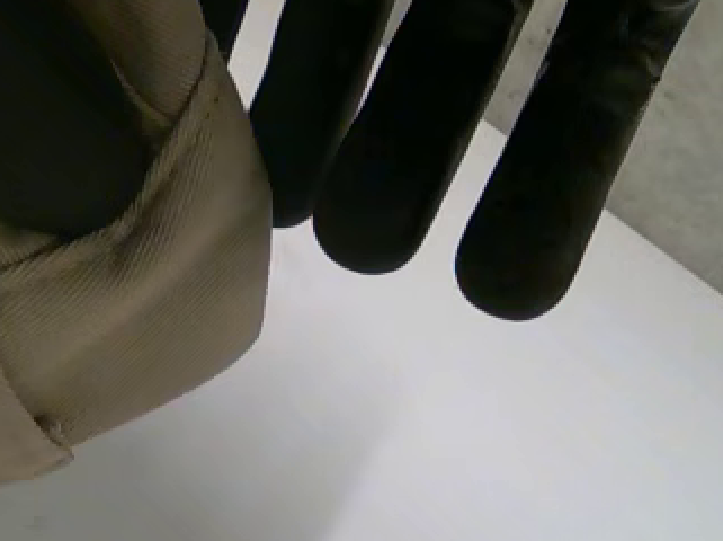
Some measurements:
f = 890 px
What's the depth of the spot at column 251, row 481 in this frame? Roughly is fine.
around 25cm
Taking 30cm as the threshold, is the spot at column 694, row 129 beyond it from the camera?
yes
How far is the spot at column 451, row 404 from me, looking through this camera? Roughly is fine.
around 34cm
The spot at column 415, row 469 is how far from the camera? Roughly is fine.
around 30cm
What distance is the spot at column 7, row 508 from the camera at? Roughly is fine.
around 20cm
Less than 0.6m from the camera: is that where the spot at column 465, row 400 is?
yes
